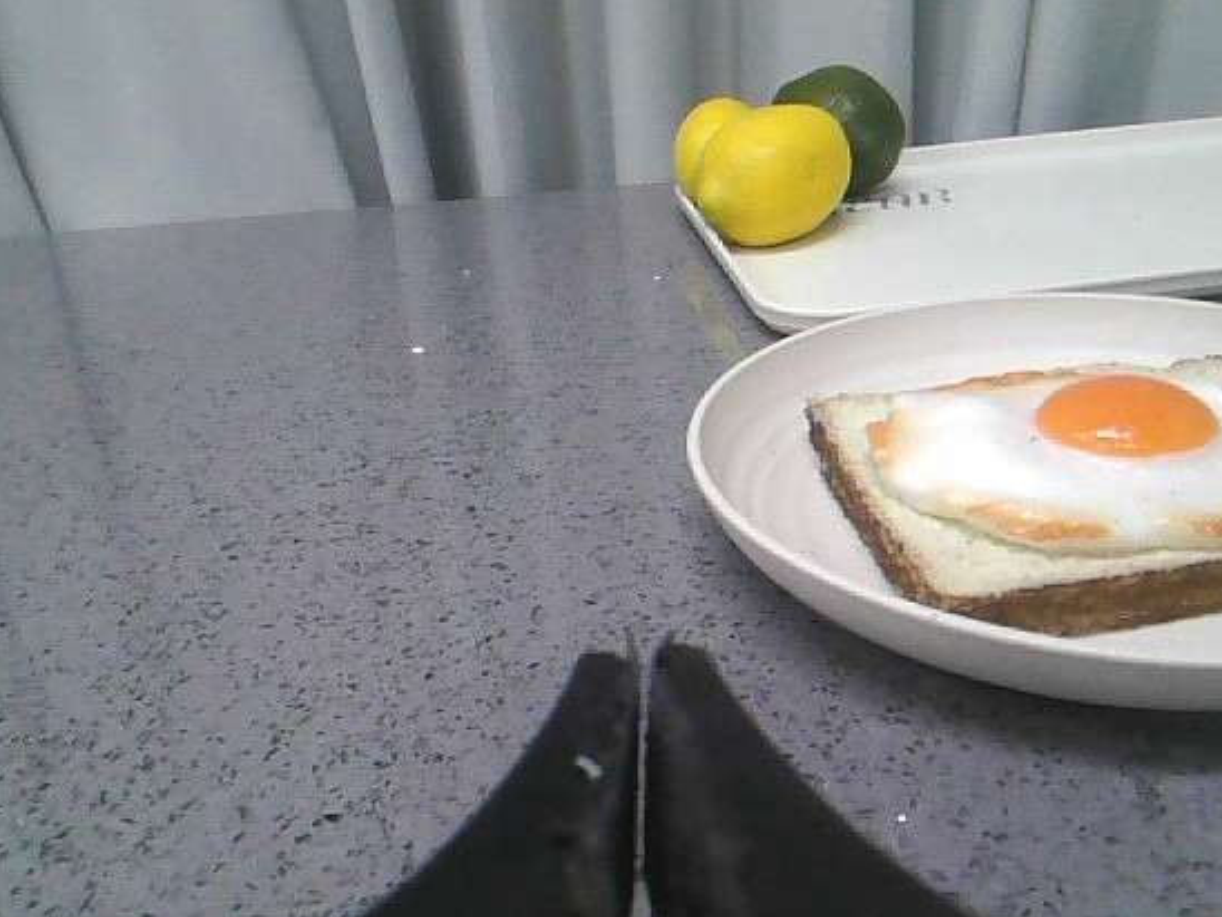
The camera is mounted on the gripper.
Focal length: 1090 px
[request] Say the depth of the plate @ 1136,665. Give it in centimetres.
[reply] Roughly 18.9 centimetres from the viewpoint.
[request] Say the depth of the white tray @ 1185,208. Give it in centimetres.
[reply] Roughly 55.0 centimetres from the viewpoint.
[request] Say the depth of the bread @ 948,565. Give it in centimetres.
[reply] Roughly 23.8 centimetres from the viewpoint.
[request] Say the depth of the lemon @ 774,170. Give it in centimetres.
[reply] Roughly 49.8 centimetres from the viewpoint.
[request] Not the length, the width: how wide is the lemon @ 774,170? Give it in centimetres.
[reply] I'd put it at 7.3 centimetres.
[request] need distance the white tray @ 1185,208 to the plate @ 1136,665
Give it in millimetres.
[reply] approx 439 millimetres
